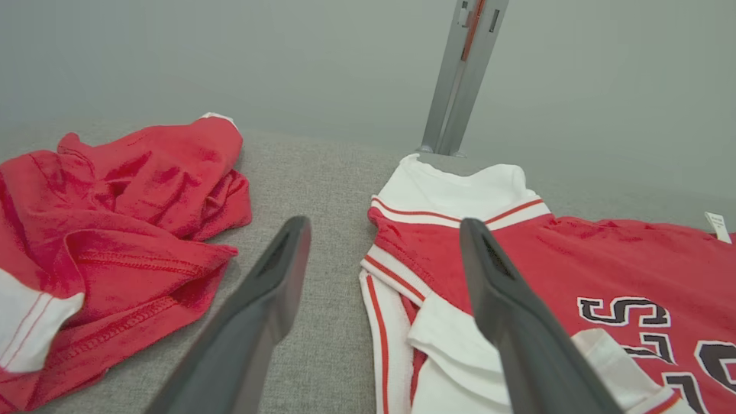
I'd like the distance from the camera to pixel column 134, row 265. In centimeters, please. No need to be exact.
I'd say 20 cm.
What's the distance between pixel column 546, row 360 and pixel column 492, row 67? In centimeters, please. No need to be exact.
Roughly 68 cm in a straight line.
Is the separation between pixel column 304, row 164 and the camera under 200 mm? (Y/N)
N
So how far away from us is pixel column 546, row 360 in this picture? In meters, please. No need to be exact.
Approximately 0.06 m.
